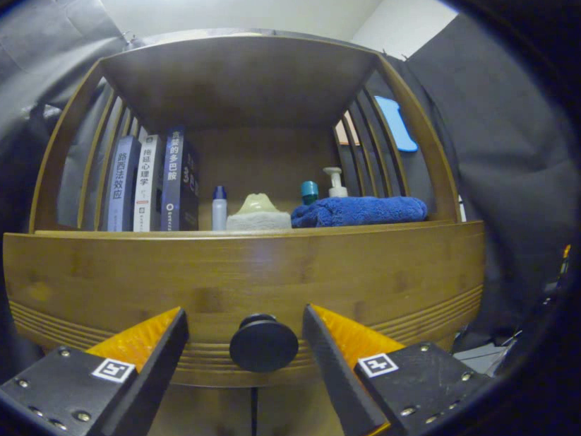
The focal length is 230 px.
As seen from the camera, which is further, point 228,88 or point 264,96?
point 264,96

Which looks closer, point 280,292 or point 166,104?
point 280,292

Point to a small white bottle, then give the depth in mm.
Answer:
(219, 208), 447 mm

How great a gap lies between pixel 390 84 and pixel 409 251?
349 mm

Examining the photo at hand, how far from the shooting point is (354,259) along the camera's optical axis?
0.641 ft

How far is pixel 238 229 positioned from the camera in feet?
0.77

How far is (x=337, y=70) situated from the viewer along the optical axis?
0.40 metres

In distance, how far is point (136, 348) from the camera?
75 mm

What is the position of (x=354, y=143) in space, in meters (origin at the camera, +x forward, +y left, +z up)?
(0.533, -0.164, 0.209)

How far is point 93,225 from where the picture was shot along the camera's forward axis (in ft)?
0.96

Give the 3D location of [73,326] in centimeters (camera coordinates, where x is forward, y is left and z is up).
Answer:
(12.1, 19.9, -12.1)

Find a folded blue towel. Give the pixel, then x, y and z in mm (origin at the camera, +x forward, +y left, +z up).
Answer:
(360, 210), at (271, -85, 10)

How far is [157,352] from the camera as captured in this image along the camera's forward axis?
0.249 feet

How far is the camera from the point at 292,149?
62.1 centimetres

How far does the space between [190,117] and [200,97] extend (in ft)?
0.30

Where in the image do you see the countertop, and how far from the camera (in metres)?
(240, 239), 0.177 metres

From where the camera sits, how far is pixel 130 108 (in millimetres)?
393

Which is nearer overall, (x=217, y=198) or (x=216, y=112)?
(x=217, y=198)

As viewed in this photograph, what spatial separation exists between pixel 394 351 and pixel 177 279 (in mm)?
159

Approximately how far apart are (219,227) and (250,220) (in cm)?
22.6

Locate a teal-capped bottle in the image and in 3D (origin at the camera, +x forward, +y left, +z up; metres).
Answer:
[310, 192], at (0.497, -0.044, 0.063)

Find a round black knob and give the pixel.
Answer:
[264, 343]
